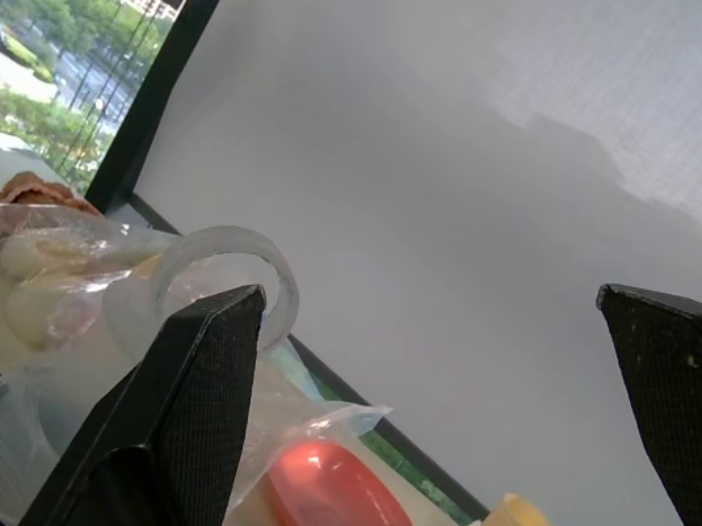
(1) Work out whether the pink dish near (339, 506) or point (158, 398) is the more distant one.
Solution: The pink dish near (339, 506)
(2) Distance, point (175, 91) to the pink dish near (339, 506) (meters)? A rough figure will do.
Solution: 0.69 meters
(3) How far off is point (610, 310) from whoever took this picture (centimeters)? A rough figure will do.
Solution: 10 centimeters
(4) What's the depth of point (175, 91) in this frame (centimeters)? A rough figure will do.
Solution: 84 centimeters
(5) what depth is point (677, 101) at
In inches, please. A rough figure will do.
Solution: 22 inches
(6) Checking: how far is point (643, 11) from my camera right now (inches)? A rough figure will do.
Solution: 22 inches
